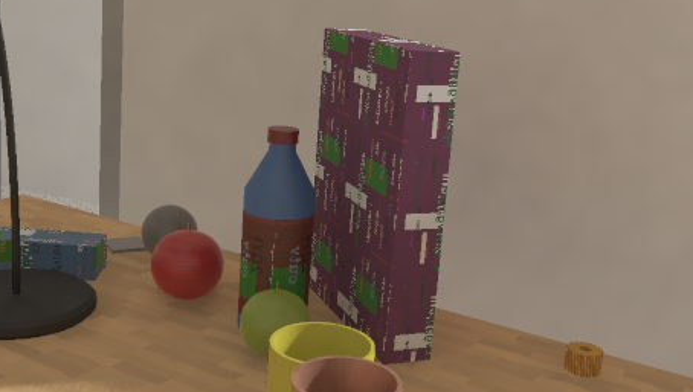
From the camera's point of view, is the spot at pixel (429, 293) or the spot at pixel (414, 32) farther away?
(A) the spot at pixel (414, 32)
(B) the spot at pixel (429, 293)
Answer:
(A)
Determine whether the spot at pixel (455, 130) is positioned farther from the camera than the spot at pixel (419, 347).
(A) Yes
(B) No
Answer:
(A)
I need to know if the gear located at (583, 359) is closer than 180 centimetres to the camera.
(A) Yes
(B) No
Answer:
(A)
